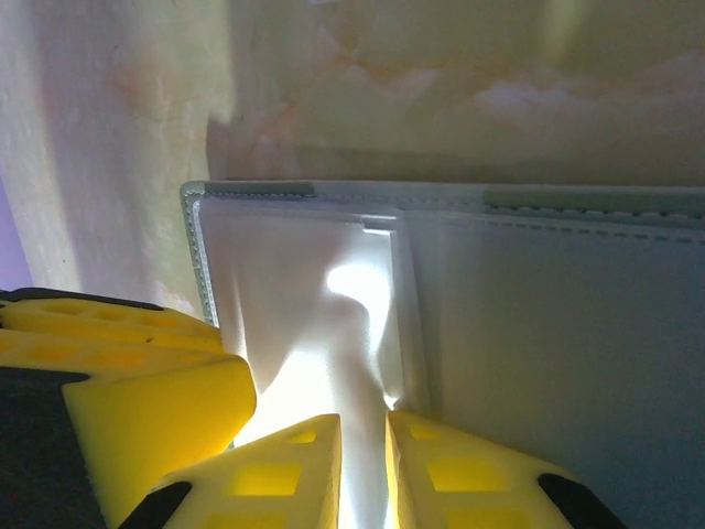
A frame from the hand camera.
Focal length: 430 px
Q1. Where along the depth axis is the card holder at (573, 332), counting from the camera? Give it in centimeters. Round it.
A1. That's 7 centimeters.

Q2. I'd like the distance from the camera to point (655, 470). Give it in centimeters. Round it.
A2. It's roughly 6 centimeters from the lens.

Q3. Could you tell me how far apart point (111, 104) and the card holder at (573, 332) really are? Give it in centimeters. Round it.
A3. About 19 centimeters, straight-line.

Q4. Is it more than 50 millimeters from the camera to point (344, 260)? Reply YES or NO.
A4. YES

